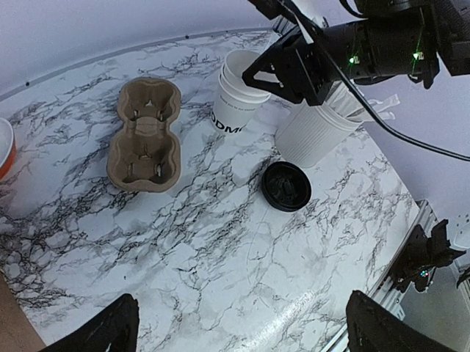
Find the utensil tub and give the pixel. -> (316, 132)
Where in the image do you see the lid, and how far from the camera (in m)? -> (286, 185), 0.43 m
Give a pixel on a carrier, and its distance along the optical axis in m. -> (147, 136), 0.35 m
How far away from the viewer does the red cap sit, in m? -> This image doesn't seem to have a red cap in it.
